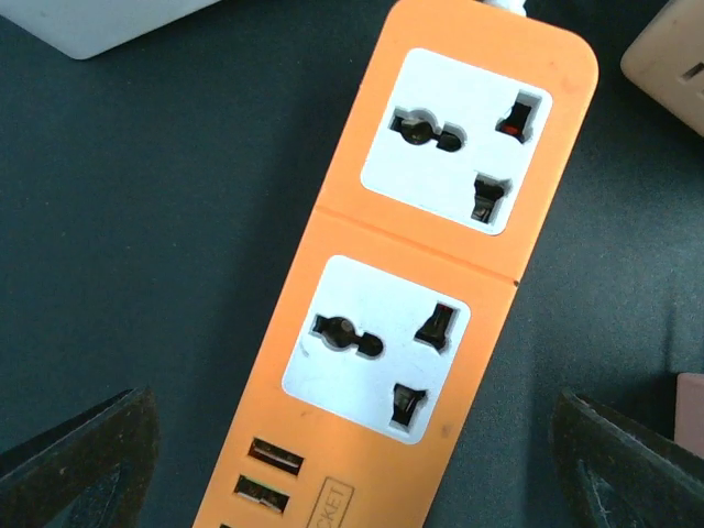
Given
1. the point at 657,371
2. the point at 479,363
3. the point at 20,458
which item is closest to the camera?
the point at 20,458

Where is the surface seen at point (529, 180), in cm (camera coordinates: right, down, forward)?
(3.8, -1.9, 9.3)

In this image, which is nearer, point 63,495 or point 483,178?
point 63,495

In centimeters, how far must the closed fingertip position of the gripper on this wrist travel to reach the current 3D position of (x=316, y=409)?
0.9

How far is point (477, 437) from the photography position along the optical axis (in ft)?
0.41

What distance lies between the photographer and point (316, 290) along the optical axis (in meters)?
0.10

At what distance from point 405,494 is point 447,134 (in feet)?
0.27

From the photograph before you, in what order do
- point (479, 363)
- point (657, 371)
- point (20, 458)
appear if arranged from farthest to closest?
point (657, 371) > point (479, 363) > point (20, 458)

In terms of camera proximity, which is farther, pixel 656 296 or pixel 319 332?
pixel 656 296

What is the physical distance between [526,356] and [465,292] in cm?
4.5

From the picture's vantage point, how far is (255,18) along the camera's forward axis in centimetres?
13.4

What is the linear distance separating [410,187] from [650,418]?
98 mm

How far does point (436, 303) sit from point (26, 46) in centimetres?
15.5

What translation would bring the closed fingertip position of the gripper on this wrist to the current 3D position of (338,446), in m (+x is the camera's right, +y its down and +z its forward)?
(-0.004, 0.007, 0.000)

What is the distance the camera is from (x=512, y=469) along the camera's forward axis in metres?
0.12

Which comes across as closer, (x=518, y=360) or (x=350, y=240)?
(x=350, y=240)

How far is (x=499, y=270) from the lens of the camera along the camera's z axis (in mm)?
94

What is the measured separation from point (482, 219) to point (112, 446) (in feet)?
0.29

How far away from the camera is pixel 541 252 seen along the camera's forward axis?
125mm

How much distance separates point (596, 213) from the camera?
0.12 metres

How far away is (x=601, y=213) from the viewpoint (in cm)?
12.4

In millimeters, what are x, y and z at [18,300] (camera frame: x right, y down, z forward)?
(-108, 11, 137)

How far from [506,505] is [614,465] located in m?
0.06

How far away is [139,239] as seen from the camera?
135 millimetres

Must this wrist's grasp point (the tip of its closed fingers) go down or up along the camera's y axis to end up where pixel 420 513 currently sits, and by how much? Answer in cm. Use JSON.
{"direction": "down", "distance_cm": 2.1}

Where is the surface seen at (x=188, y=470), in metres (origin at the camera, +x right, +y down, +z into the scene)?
(-0.050, 0.062, 0.131)

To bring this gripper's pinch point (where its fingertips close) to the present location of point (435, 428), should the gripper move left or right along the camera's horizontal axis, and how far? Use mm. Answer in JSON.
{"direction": "right", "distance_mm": 17}
